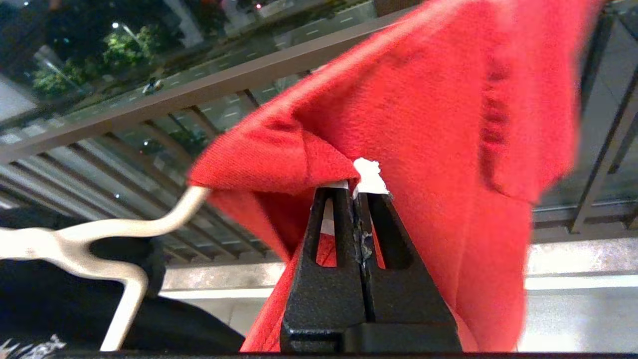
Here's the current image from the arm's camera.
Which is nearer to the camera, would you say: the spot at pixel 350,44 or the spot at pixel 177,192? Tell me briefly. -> The spot at pixel 350,44 is the nearer one.
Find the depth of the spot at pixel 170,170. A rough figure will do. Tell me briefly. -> Looks like 849 mm.
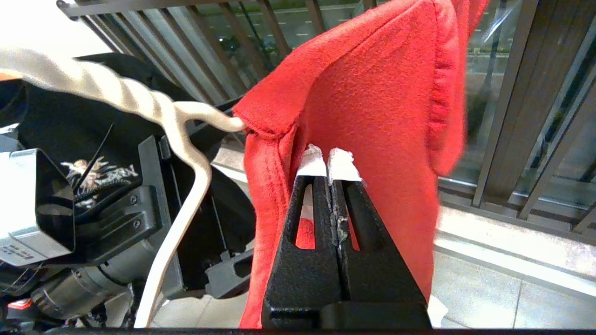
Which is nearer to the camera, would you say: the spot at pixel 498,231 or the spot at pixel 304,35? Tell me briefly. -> The spot at pixel 304,35 is the nearer one.
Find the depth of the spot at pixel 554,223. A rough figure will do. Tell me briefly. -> Looks like 893 mm.
